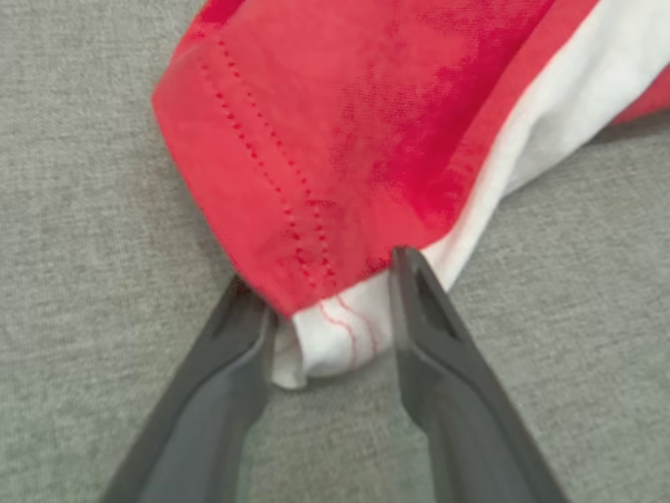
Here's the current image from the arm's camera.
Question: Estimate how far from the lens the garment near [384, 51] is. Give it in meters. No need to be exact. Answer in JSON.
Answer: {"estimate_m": 0.11}

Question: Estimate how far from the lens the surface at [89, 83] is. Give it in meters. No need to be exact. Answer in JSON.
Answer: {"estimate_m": 0.12}

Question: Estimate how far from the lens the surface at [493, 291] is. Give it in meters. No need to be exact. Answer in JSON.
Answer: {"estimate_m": 0.12}

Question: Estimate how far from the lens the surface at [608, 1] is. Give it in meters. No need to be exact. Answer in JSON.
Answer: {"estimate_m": 0.13}

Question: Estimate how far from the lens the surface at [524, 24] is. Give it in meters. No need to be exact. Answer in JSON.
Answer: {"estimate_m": 0.13}

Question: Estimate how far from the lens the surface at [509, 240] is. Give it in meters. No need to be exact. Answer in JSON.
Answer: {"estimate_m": 0.12}

